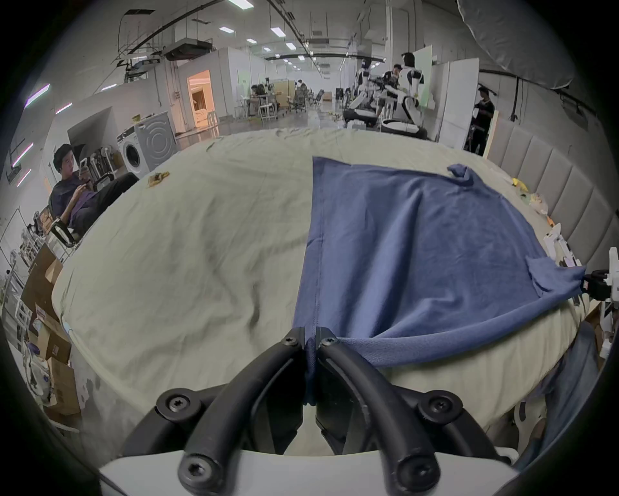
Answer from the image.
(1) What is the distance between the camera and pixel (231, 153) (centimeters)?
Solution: The distance from the camera to pixel (231, 153) is 56.4 centimeters.
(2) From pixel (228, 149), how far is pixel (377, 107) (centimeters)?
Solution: The distance of pixel (228, 149) from pixel (377, 107) is about 407.3 centimeters.
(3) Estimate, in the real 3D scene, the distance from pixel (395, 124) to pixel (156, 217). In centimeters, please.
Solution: distance from pixel (395, 124) to pixel (156, 217) is roughly 305.2 centimeters
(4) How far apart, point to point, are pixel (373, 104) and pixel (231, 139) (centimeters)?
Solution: distance from pixel (373, 104) to pixel (231, 139) is roughly 391.4 centimeters
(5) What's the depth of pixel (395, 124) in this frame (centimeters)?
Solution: The camera sees pixel (395, 124) at a depth of 216.3 centimeters.
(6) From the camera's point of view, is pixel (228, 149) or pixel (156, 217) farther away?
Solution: In this photo, of pixel (156, 217) and pixel (228, 149), the more distant one is pixel (228, 149).
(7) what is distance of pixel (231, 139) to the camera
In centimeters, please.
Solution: The range from the camera to pixel (231, 139) is 75.8 centimeters.
